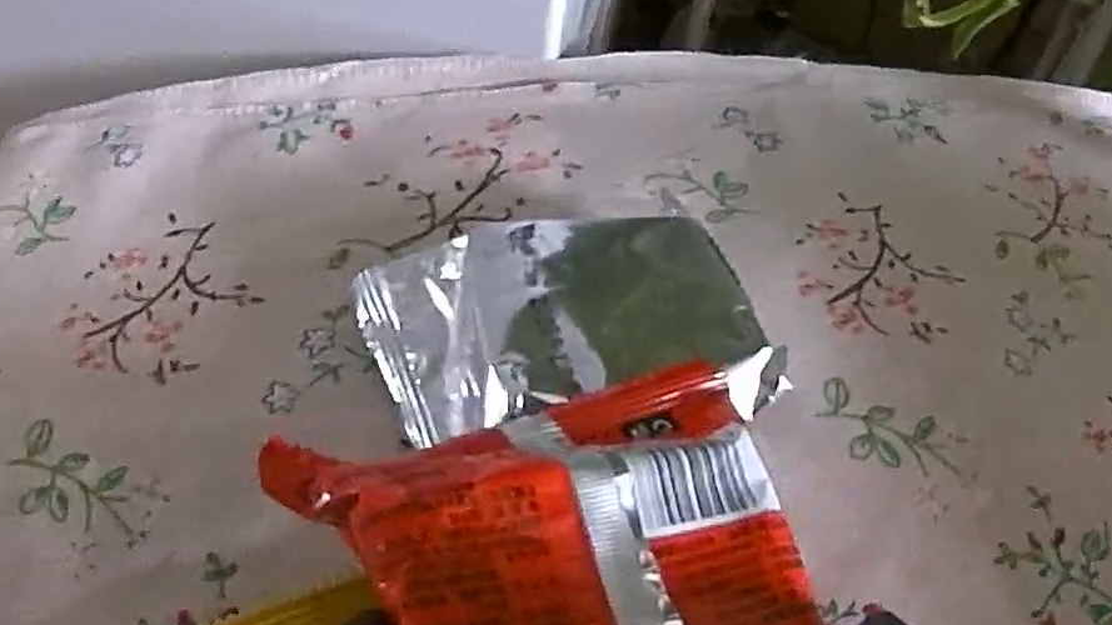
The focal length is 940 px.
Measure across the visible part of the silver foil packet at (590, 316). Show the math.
Physical span: about 8.7 cm
Edge pixels: (367, 347), (745, 295)
Span in pixels = sqrt((745 - 367)^2 + (347 - 295)^2) = 382 px
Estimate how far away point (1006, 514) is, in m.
0.221
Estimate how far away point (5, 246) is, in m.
0.217
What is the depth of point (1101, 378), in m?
0.253
